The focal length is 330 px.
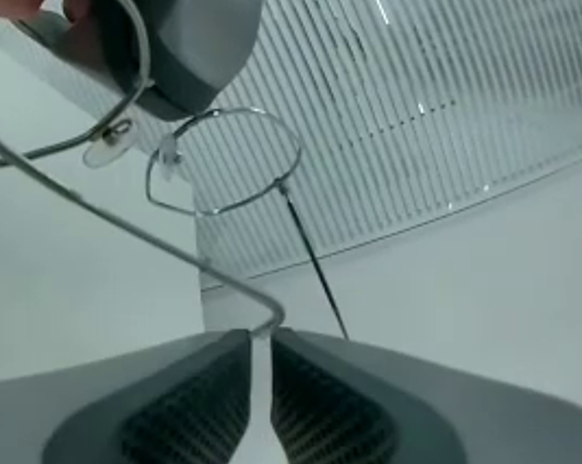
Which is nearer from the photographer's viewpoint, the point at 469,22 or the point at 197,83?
the point at 197,83

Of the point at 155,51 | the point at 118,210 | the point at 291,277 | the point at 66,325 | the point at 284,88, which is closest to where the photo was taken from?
the point at 155,51

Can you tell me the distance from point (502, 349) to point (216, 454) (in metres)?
0.646

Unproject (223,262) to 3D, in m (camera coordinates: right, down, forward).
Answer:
(-0.155, 0.073, 0.759)

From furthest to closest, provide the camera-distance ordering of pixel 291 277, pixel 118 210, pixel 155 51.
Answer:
pixel 291 277 > pixel 118 210 > pixel 155 51

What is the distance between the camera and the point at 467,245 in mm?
630

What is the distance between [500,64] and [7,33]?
1.074 m

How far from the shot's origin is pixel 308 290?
712mm

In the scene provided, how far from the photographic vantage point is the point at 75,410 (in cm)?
5.6

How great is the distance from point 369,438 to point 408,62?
611 millimetres

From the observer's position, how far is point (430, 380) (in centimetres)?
7.5

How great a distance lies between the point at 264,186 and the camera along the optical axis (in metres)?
0.661

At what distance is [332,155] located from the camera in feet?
2.051

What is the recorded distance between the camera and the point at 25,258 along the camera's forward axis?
0.293m

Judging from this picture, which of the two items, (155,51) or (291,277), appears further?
(291,277)

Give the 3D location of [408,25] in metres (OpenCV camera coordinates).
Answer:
(0.218, -0.358, 0.497)

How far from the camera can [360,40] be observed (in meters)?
0.517

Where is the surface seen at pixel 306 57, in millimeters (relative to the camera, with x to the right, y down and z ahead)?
(32, -312, 538)

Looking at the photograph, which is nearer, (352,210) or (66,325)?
(66,325)

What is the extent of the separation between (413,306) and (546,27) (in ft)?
1.956

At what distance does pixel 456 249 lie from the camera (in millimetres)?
636

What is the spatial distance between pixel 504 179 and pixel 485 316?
27.7 cm

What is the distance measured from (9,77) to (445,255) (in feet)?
2.531
